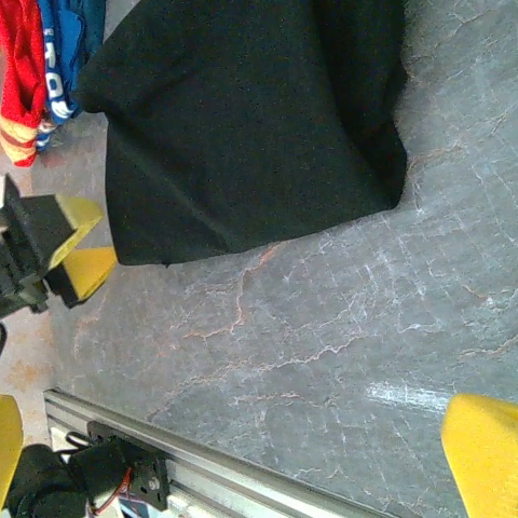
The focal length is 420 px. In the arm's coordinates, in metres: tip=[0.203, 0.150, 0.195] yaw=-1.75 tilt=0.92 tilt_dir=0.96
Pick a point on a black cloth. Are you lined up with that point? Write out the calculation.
Black cloth: pixel (253, 137)
Spot straight below the gripper: (506, 298)
Error right in the picture ≈ -0.150 m
Error up in the picture ≈ 0.094 m
Picture right, in the arm's axes = (cos(yaw), sin(yaw)) = (cos(-1.75), sin(-1.75)) = (-0.178, -0.984)
Picture up, in the arm's axes = (-sin(yaw), cos(yaw)) = (0.984, -0.178)
Move = error right × picture right + error up × picture up = -0.150 × (-0.178, -0.984) + 0.094 × (0.984, -0.178) = (0.119, 0.131) m
Goal = tip + move = (0.203, 0.150) + (0.119, 0.131) = (0.322, 0.281) m
Distance to move = √(0.119² + 0.131²) = 0.177 m
Lined up (within 0.02 m)? 0.177 ≥ 0.02, so no
